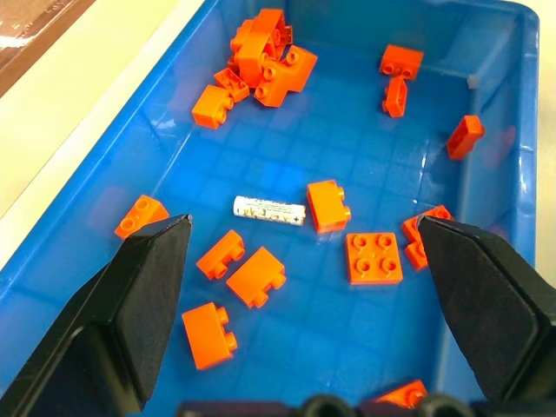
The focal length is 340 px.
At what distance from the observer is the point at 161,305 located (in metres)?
0.08

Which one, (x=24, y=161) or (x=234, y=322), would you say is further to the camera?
(x=24, y=161)

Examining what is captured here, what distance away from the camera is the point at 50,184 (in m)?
0.24

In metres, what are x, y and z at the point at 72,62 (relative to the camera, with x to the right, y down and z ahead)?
(-0.189, -0.136, 0.313)

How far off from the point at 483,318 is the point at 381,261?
0.13m

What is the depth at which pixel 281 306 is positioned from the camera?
19.9 centimetres

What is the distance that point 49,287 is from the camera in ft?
0.57

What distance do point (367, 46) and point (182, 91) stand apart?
0.533 feet

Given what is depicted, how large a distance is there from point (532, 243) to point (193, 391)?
0.595ft

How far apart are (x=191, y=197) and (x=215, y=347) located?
103 mm

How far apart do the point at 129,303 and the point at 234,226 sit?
162 millimetres

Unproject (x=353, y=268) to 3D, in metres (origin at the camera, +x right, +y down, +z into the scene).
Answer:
(0.044, 0.034, 0.200)

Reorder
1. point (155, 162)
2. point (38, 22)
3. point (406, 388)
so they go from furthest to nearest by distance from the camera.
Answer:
point (38, 22), point (155, 162), point (406, 388)

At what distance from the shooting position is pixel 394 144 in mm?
251

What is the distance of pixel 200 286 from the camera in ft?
0.68

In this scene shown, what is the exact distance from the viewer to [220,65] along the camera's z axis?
27.8 cm

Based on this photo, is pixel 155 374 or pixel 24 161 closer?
pixel 155 374

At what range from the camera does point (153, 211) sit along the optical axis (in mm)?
212

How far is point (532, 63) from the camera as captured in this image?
0.21 meters

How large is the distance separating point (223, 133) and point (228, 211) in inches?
2.67

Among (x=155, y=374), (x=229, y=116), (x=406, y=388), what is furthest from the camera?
(x=229, y=116)

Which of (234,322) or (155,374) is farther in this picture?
(234,322)

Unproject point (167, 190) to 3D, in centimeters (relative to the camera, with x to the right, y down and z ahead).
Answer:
(-7.7, -1.4, 23.9)
